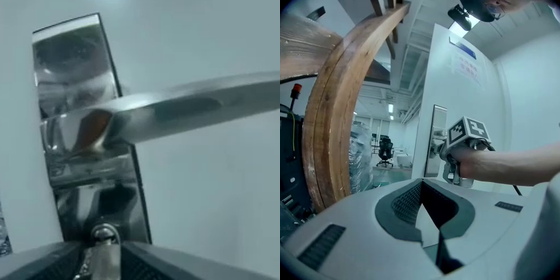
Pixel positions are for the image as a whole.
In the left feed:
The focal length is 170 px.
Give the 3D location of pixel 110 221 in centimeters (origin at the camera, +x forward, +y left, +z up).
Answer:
(11.4, 2.0, -5.9)

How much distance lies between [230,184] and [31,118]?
0.156m

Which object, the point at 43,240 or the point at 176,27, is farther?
the point at 176,27

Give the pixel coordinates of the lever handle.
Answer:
(198, 107)

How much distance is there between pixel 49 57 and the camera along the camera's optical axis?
0.377 feet

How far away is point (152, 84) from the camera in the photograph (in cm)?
12.5

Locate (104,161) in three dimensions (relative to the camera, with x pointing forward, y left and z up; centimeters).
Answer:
(10.8, 2.2, -1.4)

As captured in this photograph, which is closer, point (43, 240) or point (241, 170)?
point (43, 240)

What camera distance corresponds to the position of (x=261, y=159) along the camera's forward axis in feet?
0.416

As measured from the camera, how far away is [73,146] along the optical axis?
0.106m

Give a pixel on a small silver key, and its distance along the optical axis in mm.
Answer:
(97, 266), 88 mm

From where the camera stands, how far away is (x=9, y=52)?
11.8cm

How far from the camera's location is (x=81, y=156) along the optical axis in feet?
0.350

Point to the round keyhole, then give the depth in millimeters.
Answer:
(103, 235), 111 millimeters

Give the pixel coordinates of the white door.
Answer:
(270, 228)

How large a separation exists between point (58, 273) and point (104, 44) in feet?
0.505

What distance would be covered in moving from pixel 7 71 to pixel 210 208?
7.72 inches

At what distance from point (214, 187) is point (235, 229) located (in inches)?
1.53

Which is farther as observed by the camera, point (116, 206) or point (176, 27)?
point (176, 27)

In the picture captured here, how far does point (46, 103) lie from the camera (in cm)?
10.9

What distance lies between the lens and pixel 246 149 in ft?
0.414
